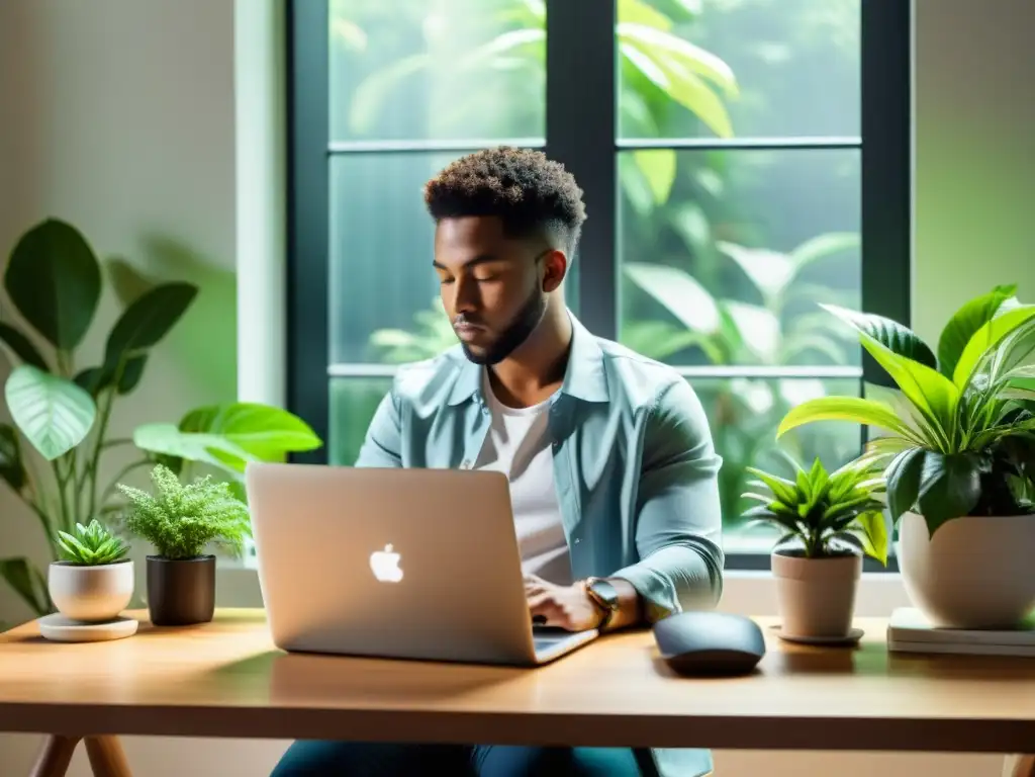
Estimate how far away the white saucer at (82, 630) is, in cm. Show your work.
Endpoints: (38, 625), (138, 629)
True size ≈ 11.8 cm
Size in the image = sqrt((138 - 38)^2 + (629 - 625)^2) = 100 px
Focal length ≈ 2440 px
Distance from the camera = focal length * true size / size in the image = 2440 * 11.8 / 100 = 287.9 cm
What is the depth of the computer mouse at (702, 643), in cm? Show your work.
Endpoints: (656, 643), (765, 643)
True size ≈ 11.9 cm
Size in the image = 765 - 656 = 109 px
Distance from the camera = focal length * true size / size in the image = 2440 * 11.9 / 109 = 266.4 cm
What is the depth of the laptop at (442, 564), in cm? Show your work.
Endpoints: (267, 619), (597, 633)
True size ≈ 36.6 cm
Size in the image = sqrt((597 - 267)^2 + (633 - 619)^2) = 330 px
Distance from the camera = focal length * true size / size in the image = 2440 * 36.6 / 330 = 270.6 cm
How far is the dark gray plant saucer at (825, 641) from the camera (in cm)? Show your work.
Endpoints: (776, 635), (862, 637)
True size ≈ 9.9 cm
Size in the image = sqrt((862 - 776)^2 + (637 - 635)^2) = 86 px
Distance from the camera = focal length * true size / size in the image = 2440 * 9.9 / 86 = 280.9 cm
